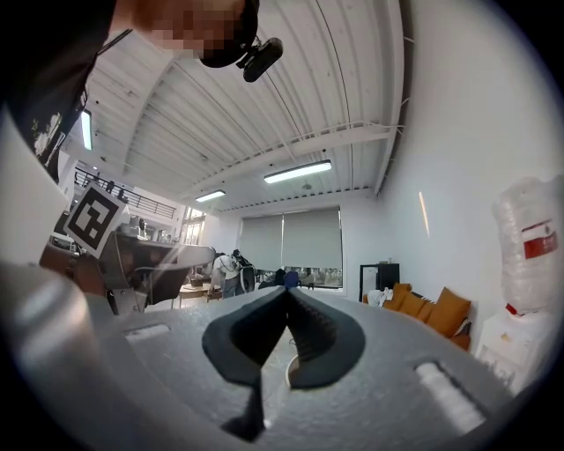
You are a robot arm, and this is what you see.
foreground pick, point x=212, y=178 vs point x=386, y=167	Point x=386, y=167
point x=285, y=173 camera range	2.2 m
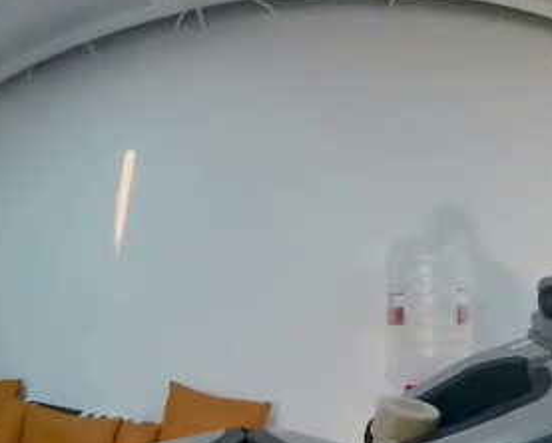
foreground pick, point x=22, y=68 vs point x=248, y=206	Point x=248, y=206
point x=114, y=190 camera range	1.4 m
